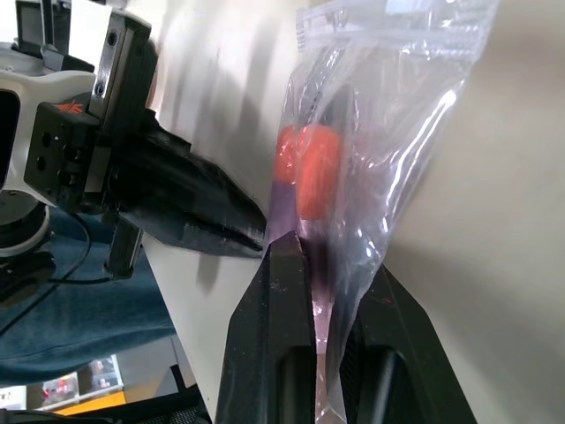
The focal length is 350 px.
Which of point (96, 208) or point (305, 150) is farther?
point (96, 208)

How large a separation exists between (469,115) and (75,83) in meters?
0.155

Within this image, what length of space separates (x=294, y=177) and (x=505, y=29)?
0.193ft

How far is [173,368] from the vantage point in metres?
0.670

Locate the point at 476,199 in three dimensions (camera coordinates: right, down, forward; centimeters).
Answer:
(4.0, -0.2, 7.3)

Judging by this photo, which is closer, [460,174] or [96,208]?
[460,174]

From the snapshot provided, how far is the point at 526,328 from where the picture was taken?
6.7 centimetres

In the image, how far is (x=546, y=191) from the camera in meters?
0.064

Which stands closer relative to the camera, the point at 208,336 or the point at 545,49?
the point at 545,49

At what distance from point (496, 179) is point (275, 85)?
0.288 feet

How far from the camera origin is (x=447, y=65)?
2.81 inches

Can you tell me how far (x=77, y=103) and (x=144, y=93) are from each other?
0.090ft

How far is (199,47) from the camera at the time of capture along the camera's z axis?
0.189 meters

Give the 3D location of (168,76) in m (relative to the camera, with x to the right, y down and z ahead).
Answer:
(-0.075, -0.085, 0.226)

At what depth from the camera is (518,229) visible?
67 millimetres

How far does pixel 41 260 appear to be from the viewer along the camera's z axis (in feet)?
1.038

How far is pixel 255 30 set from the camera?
14.5cm

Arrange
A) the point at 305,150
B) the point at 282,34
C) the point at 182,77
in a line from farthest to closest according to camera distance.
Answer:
the point at 182,77 > the point at 282,34 > the point at 305,150

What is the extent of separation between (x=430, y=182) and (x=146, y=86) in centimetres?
11.9

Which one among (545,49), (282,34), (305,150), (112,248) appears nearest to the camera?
(545,49)

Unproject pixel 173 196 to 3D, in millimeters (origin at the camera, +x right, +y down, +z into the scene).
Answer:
(-42, -4, 133)

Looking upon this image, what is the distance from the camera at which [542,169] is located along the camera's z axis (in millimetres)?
64
